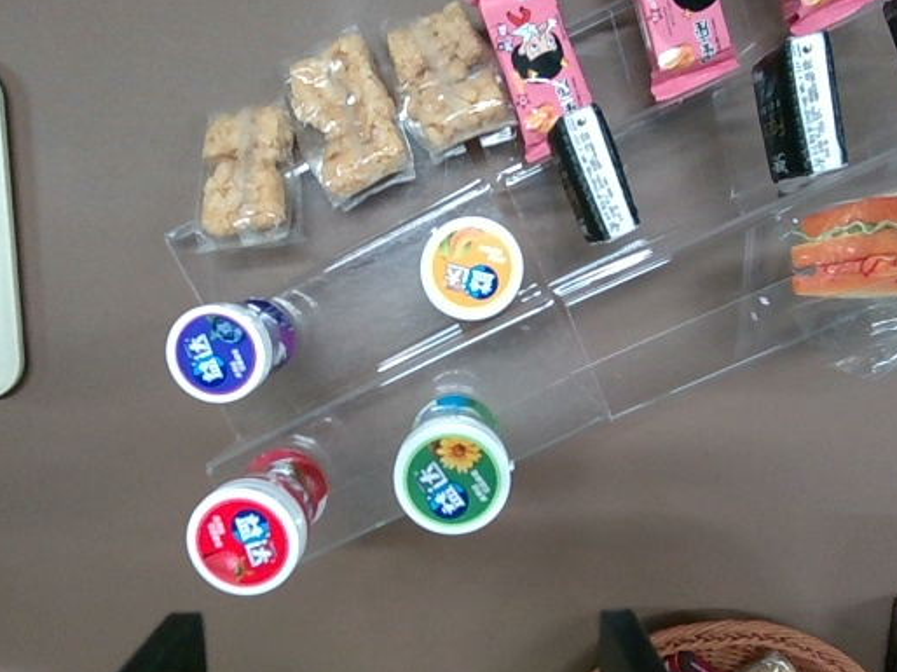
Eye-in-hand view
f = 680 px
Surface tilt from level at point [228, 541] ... 2°
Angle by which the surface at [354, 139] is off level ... 25°
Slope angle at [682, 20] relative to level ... 3°
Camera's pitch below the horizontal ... 85°
